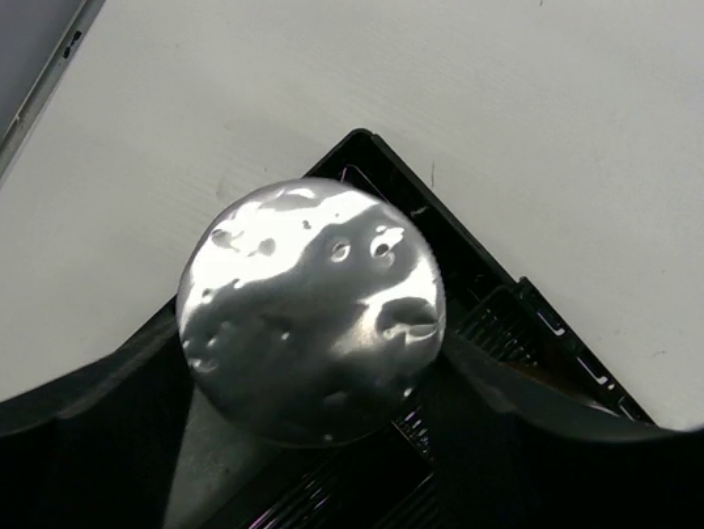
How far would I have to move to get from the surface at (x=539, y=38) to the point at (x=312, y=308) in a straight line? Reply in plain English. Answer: The real-world distance between the surface at (x=539, y=38) and the point at (x=312, y=308) is approximately 24.3 cm.
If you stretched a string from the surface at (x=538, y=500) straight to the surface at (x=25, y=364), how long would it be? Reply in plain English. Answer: The estimated distance from the surface at (x=25, y=364) to the surface at (x=538, y=500) is 25.9 cm.
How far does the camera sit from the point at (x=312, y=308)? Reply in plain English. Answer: From the viewpoint of this photo, the point at (x=312, y=308) is 10.0 cm away.
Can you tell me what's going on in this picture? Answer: A round, dented silver object is held between dark gripper fingers above a black plastic tray or crate on a whitish surface.
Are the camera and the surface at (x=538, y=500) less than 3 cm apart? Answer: No.
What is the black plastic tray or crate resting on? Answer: A whitish flat surface
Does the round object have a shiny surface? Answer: Yes, it is shiny and reflects the light.
